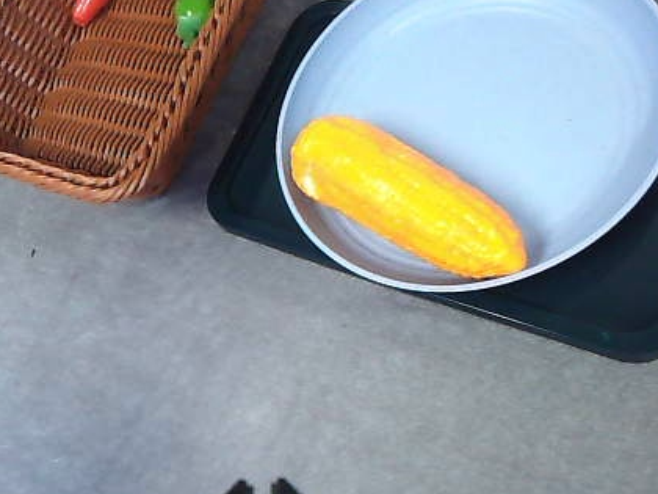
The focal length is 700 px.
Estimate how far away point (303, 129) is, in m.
0.396
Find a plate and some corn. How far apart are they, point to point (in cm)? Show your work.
Plate: at (528, 83), depth ≈ 37.6 cm
Corn: at (406, 195), depth ≈ 33.4 cm
Gap across the image ≈ 9.9 cm
Depth gap = 37.6 - 33.4 = 4.2 cm
Straight-line distance = sqrt(gap across the image^2 + depth gap^2) = sqrt(9.9^2 + 4.2^2) = 10.8 cm
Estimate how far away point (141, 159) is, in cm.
38.8
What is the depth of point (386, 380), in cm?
35.7
